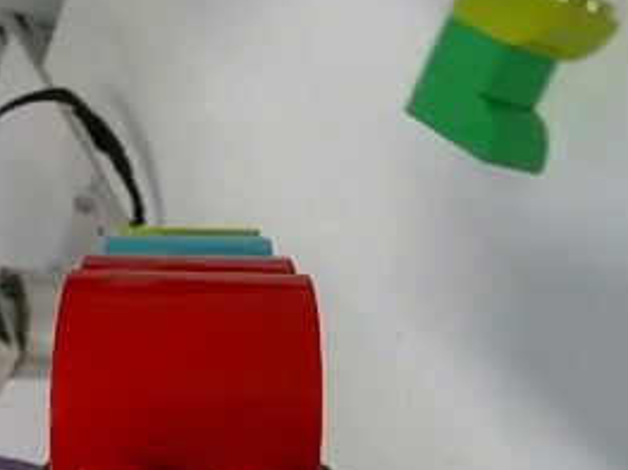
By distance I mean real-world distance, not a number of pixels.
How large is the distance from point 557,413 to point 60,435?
0.269m

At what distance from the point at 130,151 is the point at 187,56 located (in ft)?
0.258

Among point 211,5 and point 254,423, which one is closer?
point 254,423

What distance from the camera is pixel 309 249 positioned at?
45.6 cm

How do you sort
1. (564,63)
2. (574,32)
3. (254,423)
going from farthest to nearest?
(564,63) → (574,32) → (254,423)

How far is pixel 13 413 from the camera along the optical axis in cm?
69.2

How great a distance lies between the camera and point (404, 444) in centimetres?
39.6

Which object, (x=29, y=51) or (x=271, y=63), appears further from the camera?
(x=29, y=51)

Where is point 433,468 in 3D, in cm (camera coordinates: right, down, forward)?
(4.8, 9.6, 38.3)

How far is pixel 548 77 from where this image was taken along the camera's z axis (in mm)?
359

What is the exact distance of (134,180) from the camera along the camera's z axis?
1.824ft

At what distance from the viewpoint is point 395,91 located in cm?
42.2

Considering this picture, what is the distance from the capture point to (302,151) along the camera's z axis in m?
0.468

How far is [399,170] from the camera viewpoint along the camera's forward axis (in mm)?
416

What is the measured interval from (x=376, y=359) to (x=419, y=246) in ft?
0.173

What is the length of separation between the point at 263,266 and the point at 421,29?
303mm

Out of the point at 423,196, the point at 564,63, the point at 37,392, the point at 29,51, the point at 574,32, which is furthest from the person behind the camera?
the point at 29,51

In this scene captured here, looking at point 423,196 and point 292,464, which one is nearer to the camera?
point 292,464

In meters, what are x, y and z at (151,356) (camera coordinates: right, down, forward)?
(-0.019, 0.014, 0.107)

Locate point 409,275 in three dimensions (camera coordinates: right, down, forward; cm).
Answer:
(3.9, 1.8, 40.5)

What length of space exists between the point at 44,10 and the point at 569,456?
0.630 metres

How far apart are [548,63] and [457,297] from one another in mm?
94

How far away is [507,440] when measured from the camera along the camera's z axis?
1.173ft
